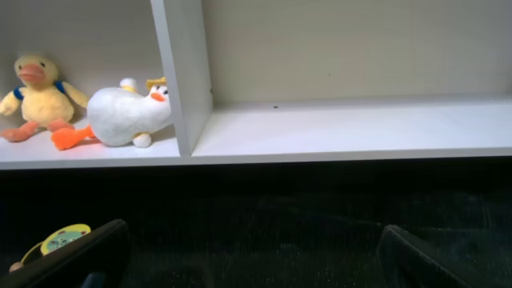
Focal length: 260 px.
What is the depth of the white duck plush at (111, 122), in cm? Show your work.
Real span ~ 7.4 cm
Edges: (110, 88), (112, 146)
Apparent span = sqrt((112 - 110)**2 + (146 - 88)**2) = 58 px
Depth = focal length * real span / apparent span = 260 * 7.4 / 58 = 33.2 cm
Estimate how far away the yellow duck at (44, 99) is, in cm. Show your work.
Real span ~ 10.9 cm
Edges: (31, 135), (57, 68)
Apparent span = sqrt((57 - 31)**2 + (135 - 68)**2) = 72 px
Depth = focal length * real span / apparent span = 260 * 10.9 / 72 = 39.4 cm
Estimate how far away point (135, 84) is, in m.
0.350
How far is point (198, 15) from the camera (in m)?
0.377
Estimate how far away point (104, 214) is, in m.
0.378
